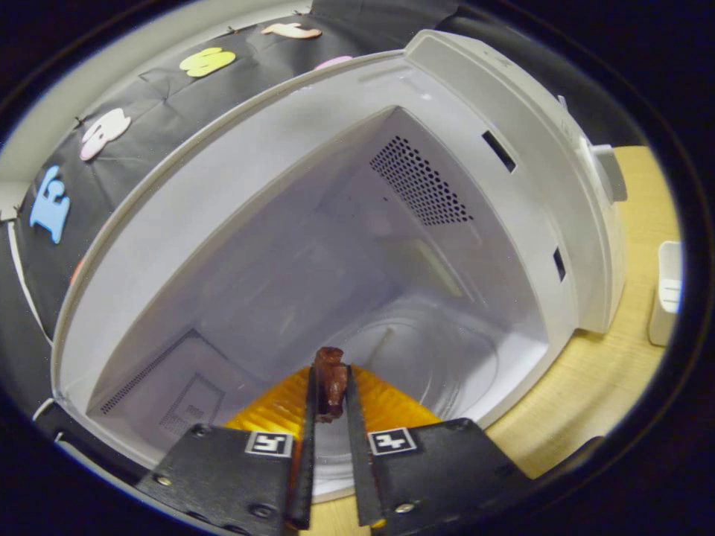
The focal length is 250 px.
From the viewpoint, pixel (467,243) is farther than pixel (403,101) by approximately 5.6 cm.
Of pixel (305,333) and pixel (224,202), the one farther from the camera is pixel (305,333).
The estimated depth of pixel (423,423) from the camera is 7.4 cm.
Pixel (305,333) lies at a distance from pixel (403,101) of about 34.1 cm.
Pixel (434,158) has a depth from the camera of 9.5 cm.
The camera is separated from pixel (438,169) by 10.0 cm.
